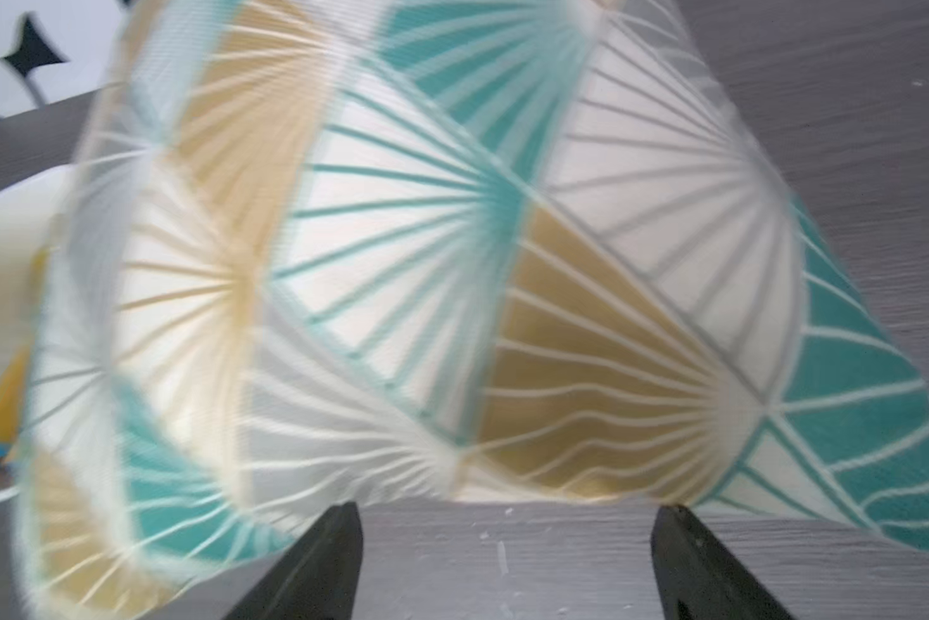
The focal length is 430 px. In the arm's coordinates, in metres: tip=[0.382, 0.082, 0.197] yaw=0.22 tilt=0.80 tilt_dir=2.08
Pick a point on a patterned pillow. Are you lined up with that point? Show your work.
Patterned pillow: pixel (455, 229)
Going straight down, the gripper lands at: (606, 459)
Error right in the image ≈ -0.012 m
Error up in the image ≈ 0.061 m
Image right, in the arm's axes = (cos(yaw), sin(yaw)) = (cos(0.22), sin(0.22)) = (0.976, 0.218)
Image up, in the arm's axes = (-sin(yaw), cos(yaw)) = (-0.218, 0.976)
Move = error right * image right + error up * image up = -0.012 * (0.976, 0.218) + 0.061 * (-0.218, 0.976) = (-0.025, 0.057) m
Target = tip + move = (0.382, 0.082) + (-0.025, 0.057) = (0.357, 0.139) m
Length of the move = sqrt((-0.025)^2 + 0.057^2) = 0.062 m
Lined up (within 0.02 m)? 0.062 >= 0.02, so no
